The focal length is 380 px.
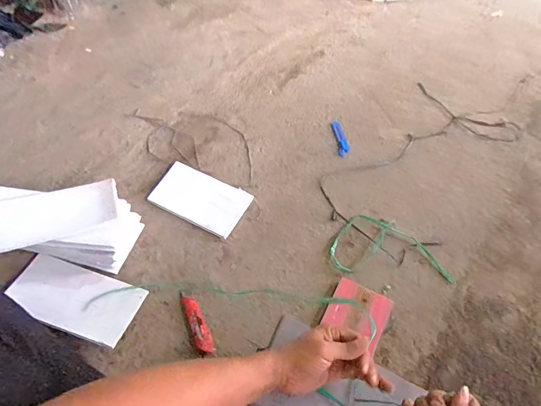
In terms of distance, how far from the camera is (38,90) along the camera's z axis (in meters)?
1.129

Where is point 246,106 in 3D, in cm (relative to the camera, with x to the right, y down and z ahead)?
(-7.6, -30.1, 117.4)

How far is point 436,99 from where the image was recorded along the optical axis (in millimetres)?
1206

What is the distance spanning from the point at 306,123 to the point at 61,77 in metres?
0.773

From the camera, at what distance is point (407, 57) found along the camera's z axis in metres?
1.315

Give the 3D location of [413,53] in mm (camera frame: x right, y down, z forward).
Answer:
(505, -528, 1330)

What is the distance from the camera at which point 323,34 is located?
4.526 ft

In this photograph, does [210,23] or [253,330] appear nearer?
[253,330]

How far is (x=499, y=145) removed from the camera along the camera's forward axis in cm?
111.6

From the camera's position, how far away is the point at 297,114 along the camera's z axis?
116.2 centimetres

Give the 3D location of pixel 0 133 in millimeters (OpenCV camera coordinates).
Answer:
(-737, -189, 1026)

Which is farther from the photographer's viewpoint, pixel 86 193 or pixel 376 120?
pixel 376 120

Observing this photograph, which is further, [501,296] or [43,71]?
[43,71]

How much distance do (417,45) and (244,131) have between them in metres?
0.741

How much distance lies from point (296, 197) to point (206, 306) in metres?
0.364

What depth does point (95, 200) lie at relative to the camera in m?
0.797

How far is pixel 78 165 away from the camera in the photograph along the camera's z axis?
99.8 centimetres

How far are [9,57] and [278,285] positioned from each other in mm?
1099

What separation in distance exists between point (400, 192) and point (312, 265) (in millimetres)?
334

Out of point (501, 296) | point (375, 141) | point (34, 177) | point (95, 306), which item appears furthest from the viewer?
point (375, 141)

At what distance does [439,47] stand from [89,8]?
1259 millimetres

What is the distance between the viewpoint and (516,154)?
1.103 meters

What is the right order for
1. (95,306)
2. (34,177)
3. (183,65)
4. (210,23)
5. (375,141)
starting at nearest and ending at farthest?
1. (95,306)
2. (34,177)
3. (375,141)
4. (183,65)
5. (210,23)
